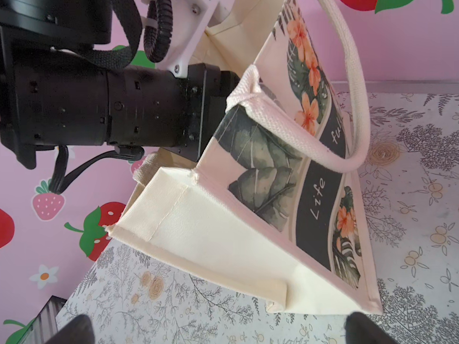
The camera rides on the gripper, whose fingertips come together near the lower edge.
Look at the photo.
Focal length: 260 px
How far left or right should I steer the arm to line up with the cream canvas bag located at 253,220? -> 0.023 meters to the right
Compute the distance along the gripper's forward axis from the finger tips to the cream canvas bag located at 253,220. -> 0.079 meters
